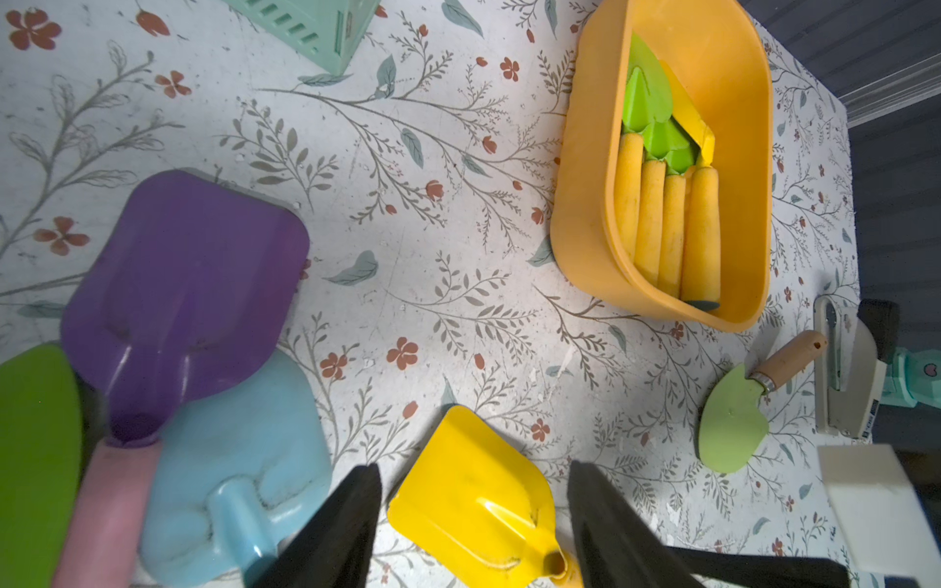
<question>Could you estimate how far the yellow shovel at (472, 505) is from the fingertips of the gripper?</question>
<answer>9.0 centimeters</answer>
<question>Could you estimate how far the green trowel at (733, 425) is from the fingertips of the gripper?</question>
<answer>31.5 centimeters</answer>
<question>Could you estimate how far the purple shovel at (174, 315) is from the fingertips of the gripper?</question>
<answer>12.3 centimeters</answer>
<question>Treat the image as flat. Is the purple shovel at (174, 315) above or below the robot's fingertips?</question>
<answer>above</answer>
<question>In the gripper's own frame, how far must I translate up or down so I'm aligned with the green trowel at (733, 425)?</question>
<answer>down by 14.3 centimeters</answer>
